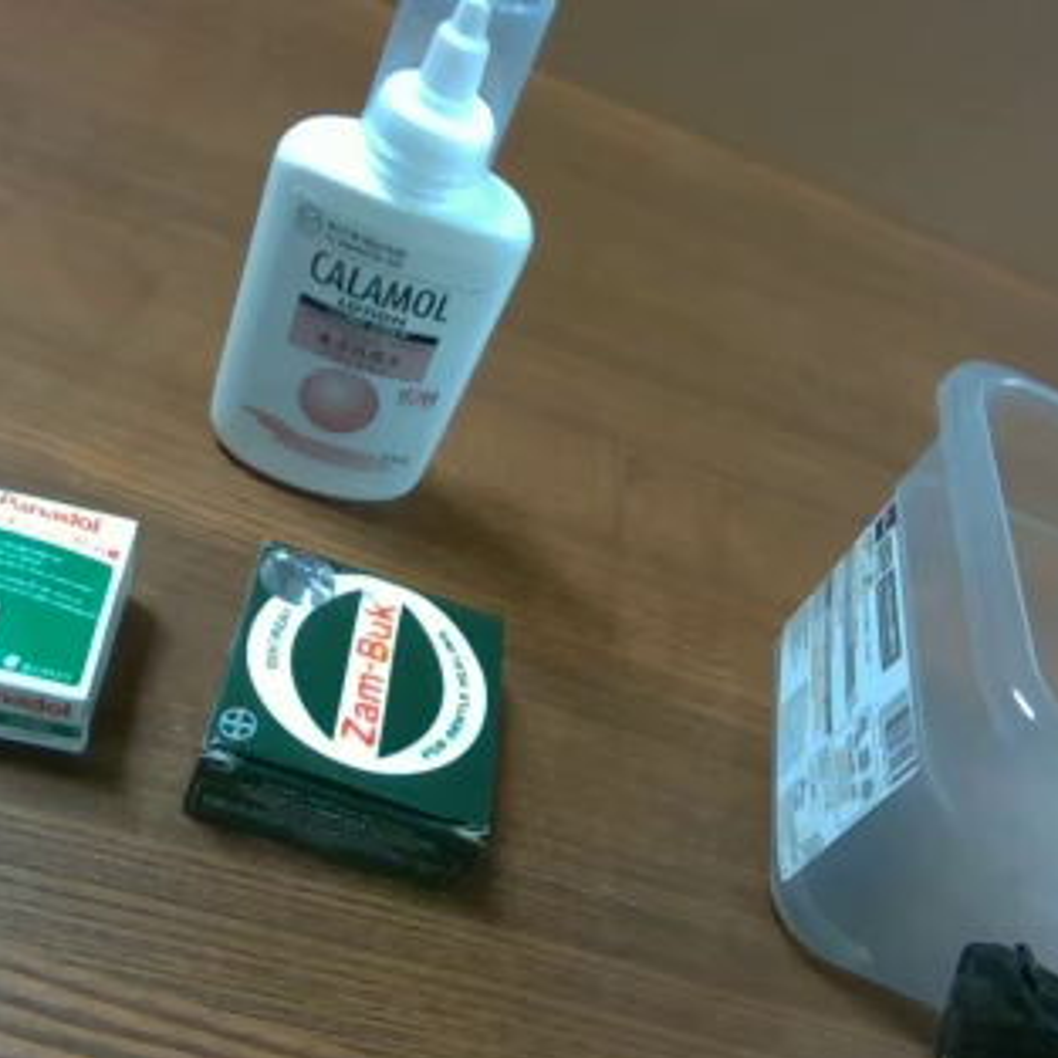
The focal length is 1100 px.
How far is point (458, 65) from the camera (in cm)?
22.5
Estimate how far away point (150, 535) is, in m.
0.282
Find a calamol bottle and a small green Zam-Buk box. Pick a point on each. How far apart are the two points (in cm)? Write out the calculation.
Calamol bottle: pixel (393, 231), depth ≈ 24.3 cm
Small green Zam-Buk box: pixel (356, 728), depth ≈ 23.2 cm
Offset in the image plane ≈ 10.9 cm
Depth offset = 24.3 − 23.2 = 1.1 cm
Total distance = √(offset in the image plane² + depth offset²) = √(10.9² + 1.1²) = 11.0 cm
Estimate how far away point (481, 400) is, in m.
0.363
